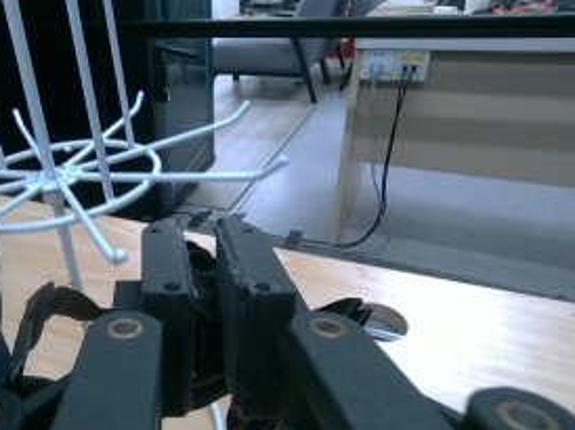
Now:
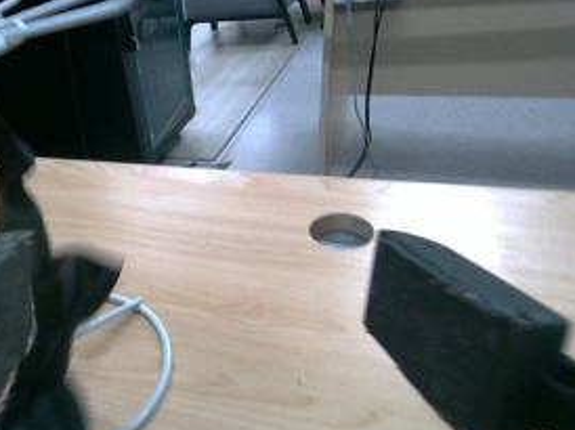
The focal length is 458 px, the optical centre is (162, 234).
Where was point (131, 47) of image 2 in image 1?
[163, 98]
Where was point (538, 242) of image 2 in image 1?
[562, 354]
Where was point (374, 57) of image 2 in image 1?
[395, 132]
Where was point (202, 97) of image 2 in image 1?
[222, 146]
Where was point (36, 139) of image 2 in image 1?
hidden
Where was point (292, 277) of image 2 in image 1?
hidden
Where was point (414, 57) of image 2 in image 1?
[432, 135]
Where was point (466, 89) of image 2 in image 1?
[481, 170]
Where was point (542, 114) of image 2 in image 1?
[551, 197]
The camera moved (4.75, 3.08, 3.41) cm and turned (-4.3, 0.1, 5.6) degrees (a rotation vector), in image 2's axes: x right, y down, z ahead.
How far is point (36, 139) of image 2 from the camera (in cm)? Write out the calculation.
In image 1: hidden, so can't triangulate
Depth ≈ 145.2 cm
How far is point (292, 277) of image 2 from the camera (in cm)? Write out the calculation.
In image 1: hidden, so can't triangulate
Depth ≈ 33.1 cm
